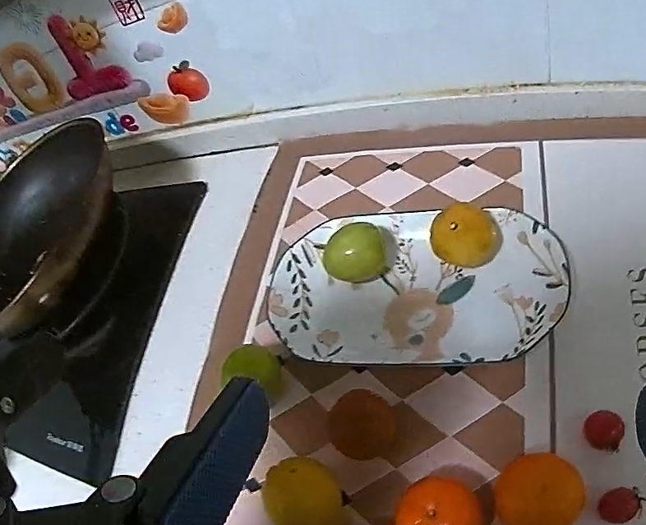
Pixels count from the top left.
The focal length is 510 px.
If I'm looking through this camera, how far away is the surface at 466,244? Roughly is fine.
41 cm.
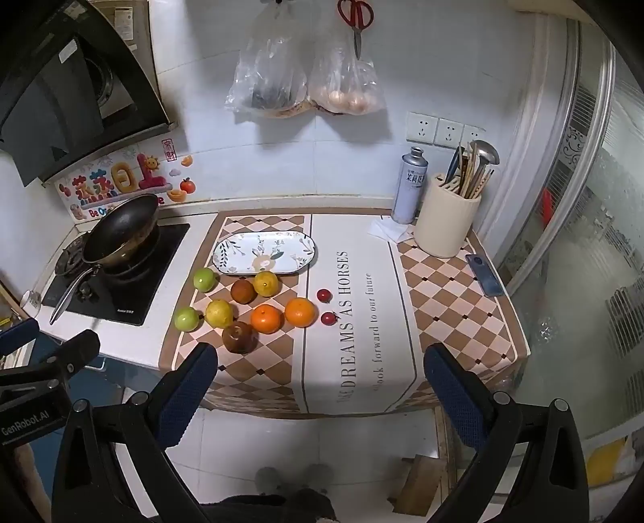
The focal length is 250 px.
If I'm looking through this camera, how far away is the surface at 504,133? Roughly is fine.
54 cm.
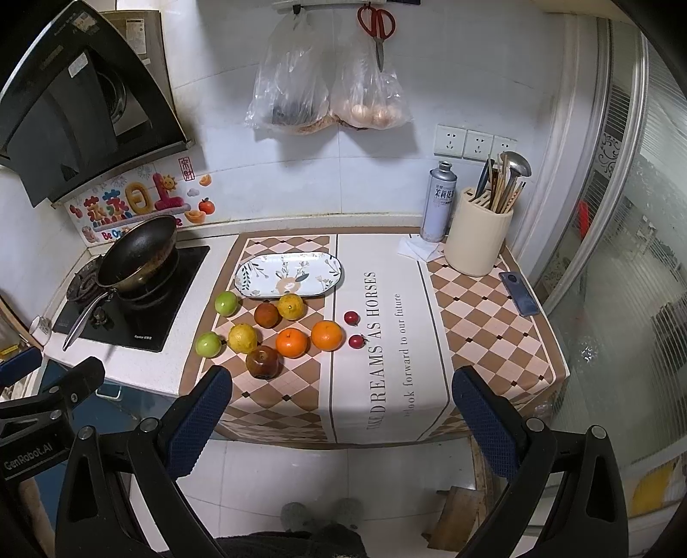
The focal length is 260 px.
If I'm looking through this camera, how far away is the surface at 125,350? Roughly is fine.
53 cm.
